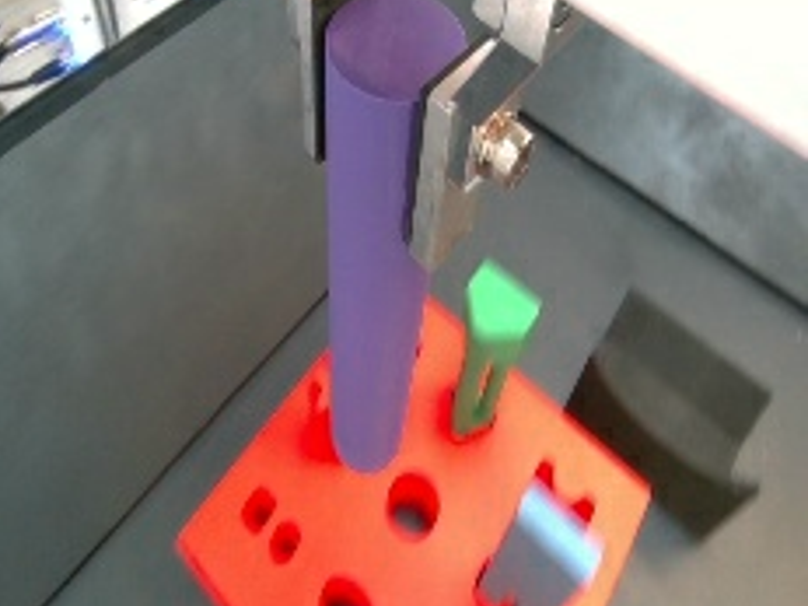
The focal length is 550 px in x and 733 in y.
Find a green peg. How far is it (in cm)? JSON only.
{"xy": [501, 313], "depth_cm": 32.0}
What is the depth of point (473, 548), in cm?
36.0
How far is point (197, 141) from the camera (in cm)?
44.0
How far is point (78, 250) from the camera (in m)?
0.393
